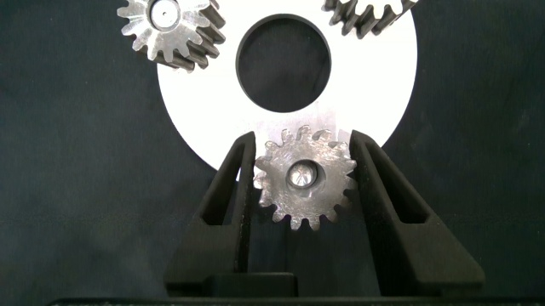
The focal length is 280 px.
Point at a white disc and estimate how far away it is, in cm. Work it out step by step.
Pixel: (362, 101)
Edge pixels: (161, 94), (416, 57)
Size in the image = sqrt((416 - 161)^2 + (94 - 57)^2) = 258 px
Physical size: about 13.7 cm
Depth = focal length * physical size / size in the image = 280 * 13.7 / 258 = 14.9 cm
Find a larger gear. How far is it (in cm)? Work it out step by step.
Pixel: (174, 25)
Edge pixels: (124, 35), (222, 35)
Size in the image = 222 - 124 = 98 px
Physical size: about 4.3 cm
Depth = focal length * physical size / size in the image = 280 * 4.3 / 98 = 12.3 cm
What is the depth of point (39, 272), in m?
0.188
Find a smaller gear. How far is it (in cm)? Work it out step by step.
Pixel: (303, 181)
Edge pixels: (305, 126), (305, 218)
Size in the image = 218 - 126 = 92 px
Physical size: about 3.6 cm
Depth = focal length * physical size / size in the image = 280 * 3.6 / 92 = 11.0 cm
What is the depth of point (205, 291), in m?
0.061
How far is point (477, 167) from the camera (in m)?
0.153
